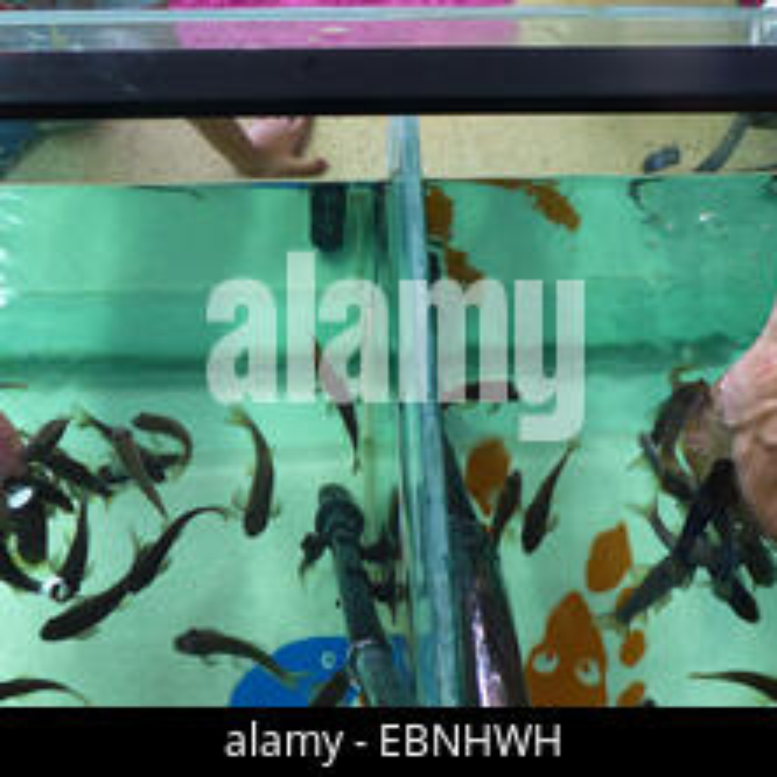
I want to know how far the small fish near column 124, row 582 is from the camera. A rough figure will do.
54 centimetres.
The small fish near column 124, row 582 — real length? A rough figure will do.
10 centimetres.
